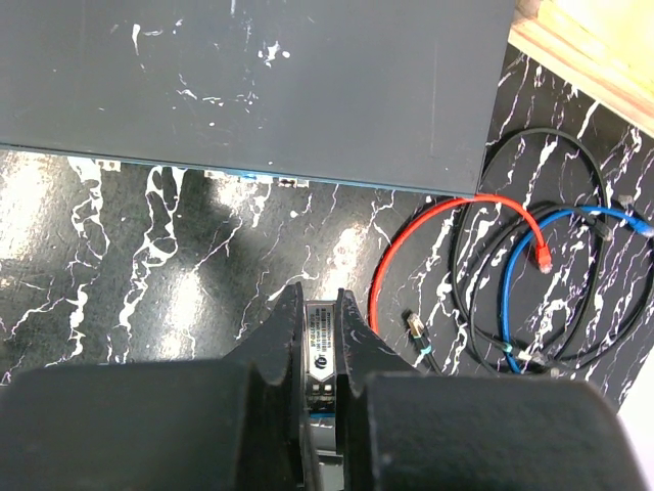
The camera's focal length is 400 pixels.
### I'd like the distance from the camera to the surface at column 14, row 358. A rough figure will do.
Judging by eye, the surface at column 14, row 358 is 0.29 meters from the camera.

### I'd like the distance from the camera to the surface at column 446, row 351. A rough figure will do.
Judging by eye, the surface at column 446, row 351 is 0.45 meters from the camera.

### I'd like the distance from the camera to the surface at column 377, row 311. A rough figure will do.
Judging by eye, the surface at column 377, row 311 is 0.40 meters from the camera.

